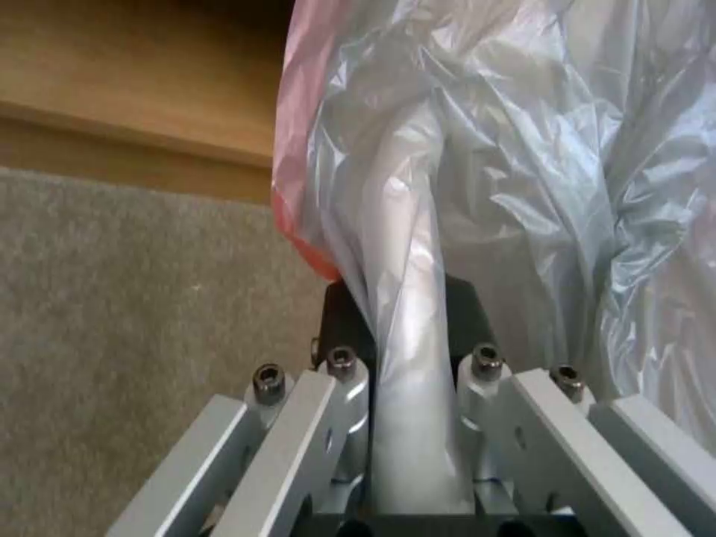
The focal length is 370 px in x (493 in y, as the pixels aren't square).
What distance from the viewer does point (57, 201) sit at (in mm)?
350

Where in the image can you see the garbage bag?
[417,246]

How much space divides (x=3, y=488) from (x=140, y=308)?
138mm

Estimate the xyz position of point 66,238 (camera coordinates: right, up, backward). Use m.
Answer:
(-0.284, 0.022, -0.345)

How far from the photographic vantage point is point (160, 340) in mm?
353

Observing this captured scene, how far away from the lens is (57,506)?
0.29 metres

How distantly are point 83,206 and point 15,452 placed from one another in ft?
0.56

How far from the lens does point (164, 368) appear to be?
1.139 ft

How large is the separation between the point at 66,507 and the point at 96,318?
0.391 ft

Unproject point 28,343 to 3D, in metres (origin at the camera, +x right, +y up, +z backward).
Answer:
(-0.288, -0.049, -0.311)

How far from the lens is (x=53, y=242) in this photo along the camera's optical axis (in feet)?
1.12

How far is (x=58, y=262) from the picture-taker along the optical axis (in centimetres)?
33.7

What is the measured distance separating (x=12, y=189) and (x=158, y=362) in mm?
183

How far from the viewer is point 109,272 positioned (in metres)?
0.35

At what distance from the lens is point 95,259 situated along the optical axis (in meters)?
0.35
